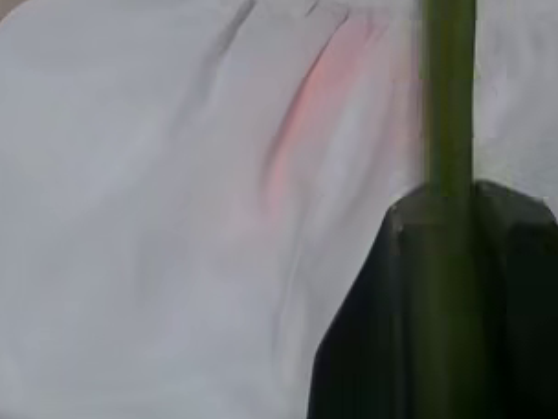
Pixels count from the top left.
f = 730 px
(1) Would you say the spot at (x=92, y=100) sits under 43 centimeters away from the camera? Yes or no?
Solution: yes
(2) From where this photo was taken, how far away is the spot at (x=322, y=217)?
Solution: 24.6 centimeters
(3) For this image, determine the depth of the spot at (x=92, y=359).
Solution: 24.8 centimeters
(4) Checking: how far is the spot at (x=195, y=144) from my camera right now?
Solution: 27.5 centimeters
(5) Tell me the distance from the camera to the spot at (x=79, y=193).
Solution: 28.0 centimeters
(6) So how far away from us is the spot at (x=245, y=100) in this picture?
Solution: 27.8 centimeters
